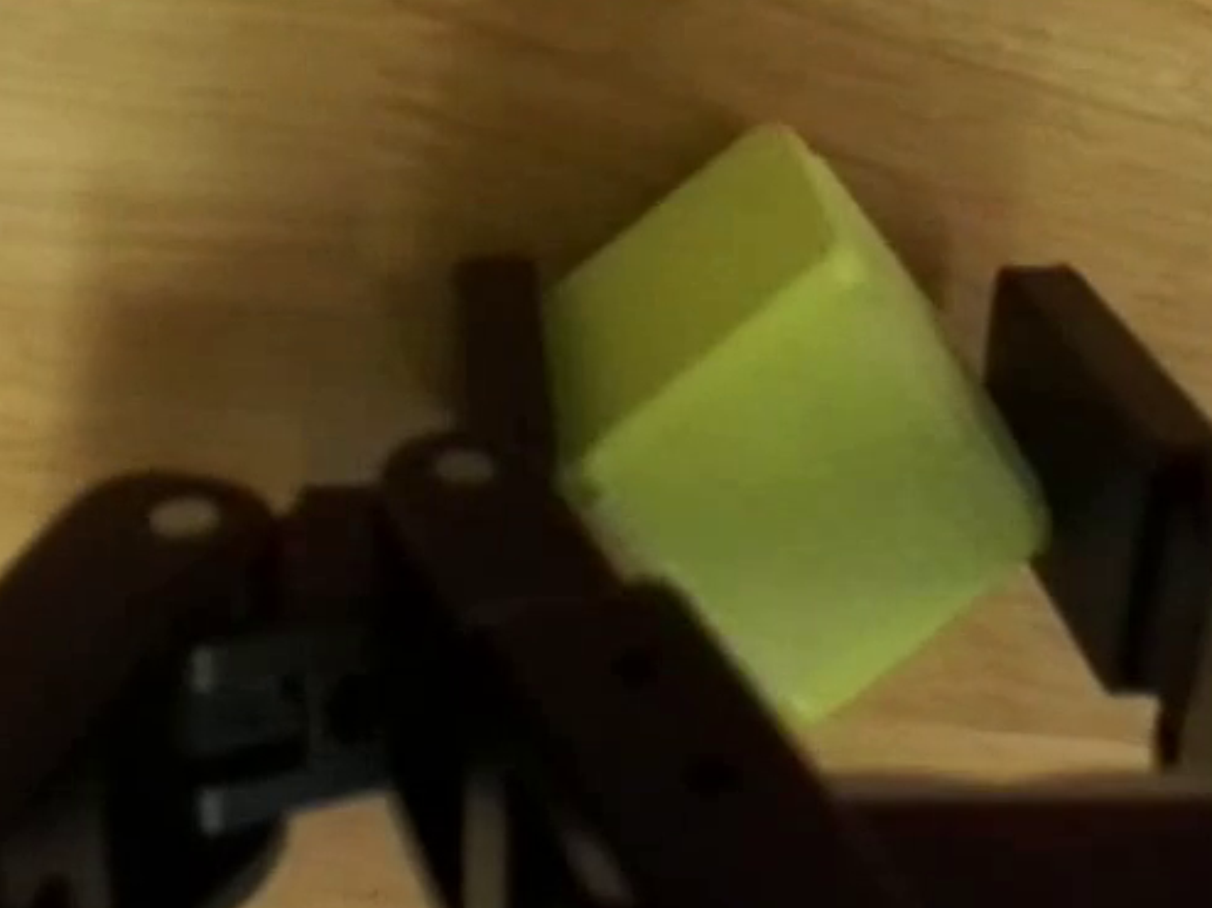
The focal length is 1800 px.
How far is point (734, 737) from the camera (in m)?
0.090
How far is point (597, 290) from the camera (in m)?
0.159
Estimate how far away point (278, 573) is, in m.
0.119
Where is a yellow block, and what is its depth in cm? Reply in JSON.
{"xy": [808, 469], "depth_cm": 14.3}
